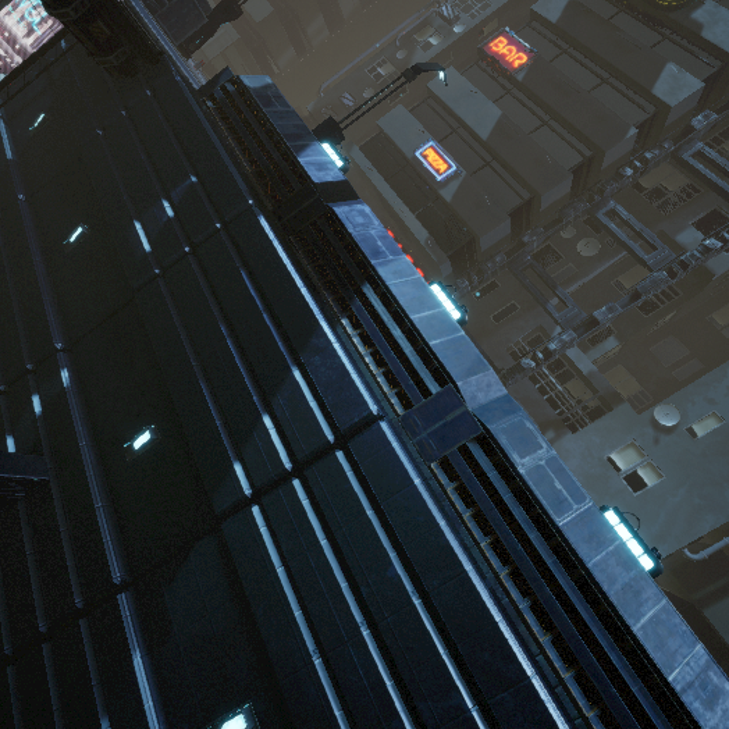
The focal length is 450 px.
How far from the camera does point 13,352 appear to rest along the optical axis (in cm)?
1129

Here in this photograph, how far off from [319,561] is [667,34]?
25478mm

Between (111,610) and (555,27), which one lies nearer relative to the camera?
(111,610)

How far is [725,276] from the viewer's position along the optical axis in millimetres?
19984

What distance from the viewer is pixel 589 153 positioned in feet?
62.4

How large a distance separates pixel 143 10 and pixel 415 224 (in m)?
12.1

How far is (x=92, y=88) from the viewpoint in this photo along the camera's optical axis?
13851mm

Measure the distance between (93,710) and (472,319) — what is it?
1859cm

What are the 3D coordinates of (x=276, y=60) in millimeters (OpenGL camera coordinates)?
(-6765, 23218, -34159)

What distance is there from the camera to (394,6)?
35133 millimetres

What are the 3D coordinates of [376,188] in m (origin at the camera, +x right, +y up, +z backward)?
(0.57, 8.53, -21.71)

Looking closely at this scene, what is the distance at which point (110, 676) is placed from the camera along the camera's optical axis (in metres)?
7.87

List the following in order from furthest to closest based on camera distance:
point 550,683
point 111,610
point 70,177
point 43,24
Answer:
point 43,24, point 70,177, point 111,610, point 550,683

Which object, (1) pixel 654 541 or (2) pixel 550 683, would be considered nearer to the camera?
(2) pixel 550 683

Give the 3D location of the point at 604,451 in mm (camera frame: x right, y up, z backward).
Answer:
(9545, -3471, -17840)

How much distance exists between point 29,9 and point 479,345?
856 inches

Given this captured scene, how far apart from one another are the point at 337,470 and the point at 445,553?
2.21 meters

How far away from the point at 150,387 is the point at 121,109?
29.5ft

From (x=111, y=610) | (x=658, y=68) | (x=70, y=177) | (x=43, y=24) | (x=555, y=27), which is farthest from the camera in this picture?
(x=555, y=27)

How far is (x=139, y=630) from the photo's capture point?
26.9 feet

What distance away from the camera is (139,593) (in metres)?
8.42

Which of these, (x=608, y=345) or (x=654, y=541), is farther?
(x=608, y=345)

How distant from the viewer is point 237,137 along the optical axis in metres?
11.9
